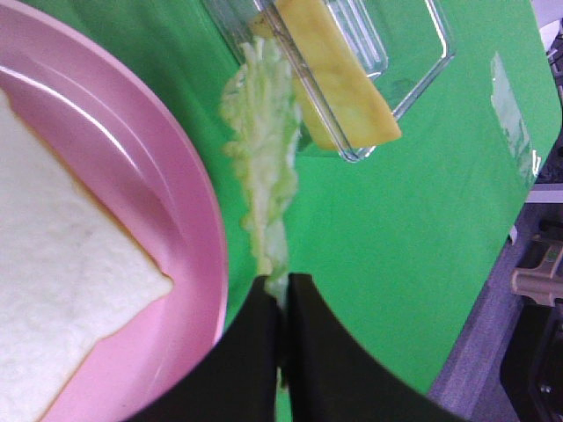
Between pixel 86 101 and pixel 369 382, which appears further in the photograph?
pixel 86 101

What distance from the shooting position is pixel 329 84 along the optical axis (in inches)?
8.08

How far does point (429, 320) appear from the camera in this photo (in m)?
0.354

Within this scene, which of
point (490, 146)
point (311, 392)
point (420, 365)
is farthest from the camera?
point (490, 146)

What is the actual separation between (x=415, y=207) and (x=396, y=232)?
0.031m

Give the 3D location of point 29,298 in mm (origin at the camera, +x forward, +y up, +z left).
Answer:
(154, -38, 88)

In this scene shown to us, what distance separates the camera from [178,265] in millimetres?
204

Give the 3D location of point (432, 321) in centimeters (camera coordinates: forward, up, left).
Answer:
(35.5, -10.5, -12.4)

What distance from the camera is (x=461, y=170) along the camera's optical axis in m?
0.389

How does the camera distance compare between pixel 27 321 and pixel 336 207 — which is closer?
pixel 27 321

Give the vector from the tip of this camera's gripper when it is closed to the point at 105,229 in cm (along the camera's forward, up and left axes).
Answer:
(5.1, 1.7, 6.9)

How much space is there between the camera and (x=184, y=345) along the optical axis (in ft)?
0.646

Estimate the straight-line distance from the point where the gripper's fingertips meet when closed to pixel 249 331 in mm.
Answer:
35

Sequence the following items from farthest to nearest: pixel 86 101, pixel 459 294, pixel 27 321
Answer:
pixel 459 294 > pixel 86 101 > pixel 27 321

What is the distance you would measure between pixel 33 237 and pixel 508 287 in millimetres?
2151

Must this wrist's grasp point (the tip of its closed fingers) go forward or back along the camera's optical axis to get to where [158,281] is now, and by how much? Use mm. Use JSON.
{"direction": "forward", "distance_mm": 65}

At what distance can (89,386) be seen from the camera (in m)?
0.183

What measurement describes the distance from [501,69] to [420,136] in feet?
0.538

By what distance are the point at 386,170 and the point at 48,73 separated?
23.0 centimetres

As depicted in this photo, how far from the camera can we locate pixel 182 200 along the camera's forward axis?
0.655ft

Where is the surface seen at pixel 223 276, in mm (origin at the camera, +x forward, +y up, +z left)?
(197, -39, 26)

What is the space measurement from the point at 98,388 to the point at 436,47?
278 mm

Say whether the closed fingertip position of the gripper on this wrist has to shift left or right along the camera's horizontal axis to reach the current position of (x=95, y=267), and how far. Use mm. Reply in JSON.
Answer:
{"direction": "left", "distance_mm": 71}

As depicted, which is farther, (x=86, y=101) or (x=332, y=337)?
(x=86, y=101)

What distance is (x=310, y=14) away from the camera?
0.186 metres

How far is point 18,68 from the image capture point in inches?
6.53
